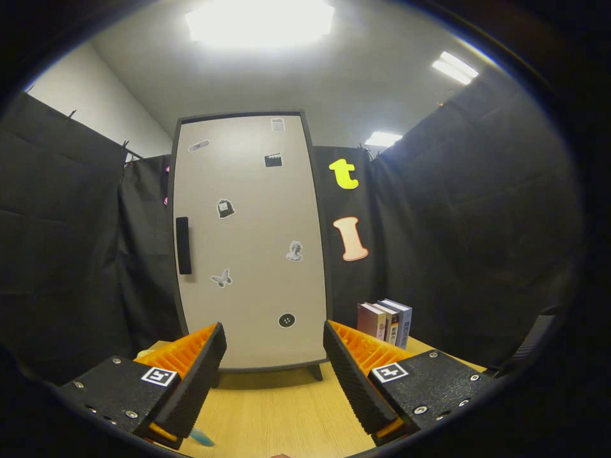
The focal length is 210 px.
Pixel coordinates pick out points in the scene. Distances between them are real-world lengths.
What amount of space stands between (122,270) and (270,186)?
1013 millimetres

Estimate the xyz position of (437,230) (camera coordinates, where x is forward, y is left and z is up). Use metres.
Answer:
(1.129, -0.839, -0.001)

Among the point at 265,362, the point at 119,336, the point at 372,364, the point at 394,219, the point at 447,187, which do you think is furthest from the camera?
the point at 394,219

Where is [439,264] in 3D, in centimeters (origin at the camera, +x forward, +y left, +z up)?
(106.3, -82.3, -22.9)

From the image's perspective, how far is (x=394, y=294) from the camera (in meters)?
1.29

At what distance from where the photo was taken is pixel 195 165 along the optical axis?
0.45m

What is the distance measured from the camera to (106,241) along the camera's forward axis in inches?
28.37

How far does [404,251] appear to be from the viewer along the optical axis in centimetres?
135.3

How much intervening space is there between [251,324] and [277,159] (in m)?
0.46

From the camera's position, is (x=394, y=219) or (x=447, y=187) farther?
(x=394, y=219)

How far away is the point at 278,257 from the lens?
455 mm

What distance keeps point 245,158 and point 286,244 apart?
267 millimetres

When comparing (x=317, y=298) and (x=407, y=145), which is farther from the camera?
(x=407, y=145)

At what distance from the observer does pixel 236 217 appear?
452 millimetres

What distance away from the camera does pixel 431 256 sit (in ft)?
3.73

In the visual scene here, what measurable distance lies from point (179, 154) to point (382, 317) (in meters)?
0.80

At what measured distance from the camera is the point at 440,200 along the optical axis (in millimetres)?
1123
